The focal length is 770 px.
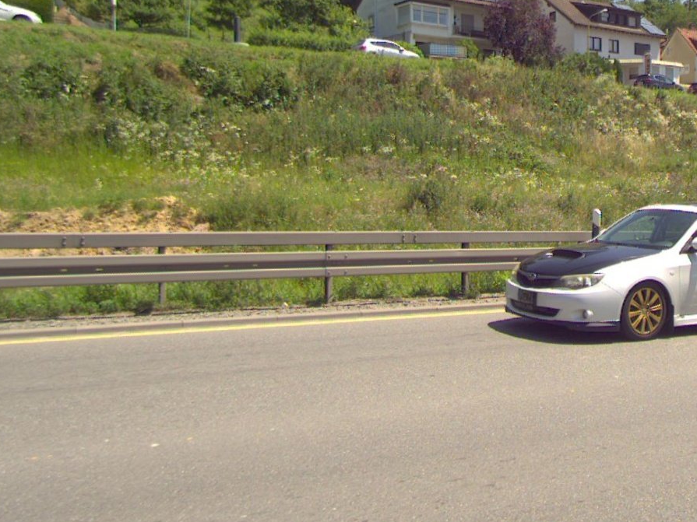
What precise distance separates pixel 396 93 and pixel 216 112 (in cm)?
805

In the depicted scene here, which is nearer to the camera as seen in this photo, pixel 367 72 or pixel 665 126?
pixel 367 72

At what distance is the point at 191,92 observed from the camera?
96.8 feet

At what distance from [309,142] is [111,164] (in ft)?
21.1

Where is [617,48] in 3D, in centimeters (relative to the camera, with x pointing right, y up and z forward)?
(2720, 2067, 7333)

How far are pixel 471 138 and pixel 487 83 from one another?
265 inches

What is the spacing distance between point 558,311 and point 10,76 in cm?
2299

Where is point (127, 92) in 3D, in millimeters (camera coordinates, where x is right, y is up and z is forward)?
(-7489, 5662, 28176)

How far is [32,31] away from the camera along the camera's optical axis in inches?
1237

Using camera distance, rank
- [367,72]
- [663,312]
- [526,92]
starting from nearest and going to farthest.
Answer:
[663,312], [367,72], [526,92]

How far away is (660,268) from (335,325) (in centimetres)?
355

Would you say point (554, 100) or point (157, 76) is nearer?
point (157, 76)

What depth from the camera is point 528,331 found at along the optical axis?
803cm

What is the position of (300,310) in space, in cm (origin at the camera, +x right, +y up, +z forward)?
(-51, -53, 924)

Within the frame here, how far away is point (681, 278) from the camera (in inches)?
311

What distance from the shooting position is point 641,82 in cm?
5109

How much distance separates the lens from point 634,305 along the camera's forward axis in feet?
25.7

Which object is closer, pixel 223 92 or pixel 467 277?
pixel 467 277

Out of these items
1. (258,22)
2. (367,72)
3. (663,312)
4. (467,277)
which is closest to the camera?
(663,312)

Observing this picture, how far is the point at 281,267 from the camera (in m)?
9.63

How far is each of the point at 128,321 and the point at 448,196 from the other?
9642 mm

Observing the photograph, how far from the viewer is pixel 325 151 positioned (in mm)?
27711

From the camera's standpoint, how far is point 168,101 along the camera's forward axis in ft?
93.4
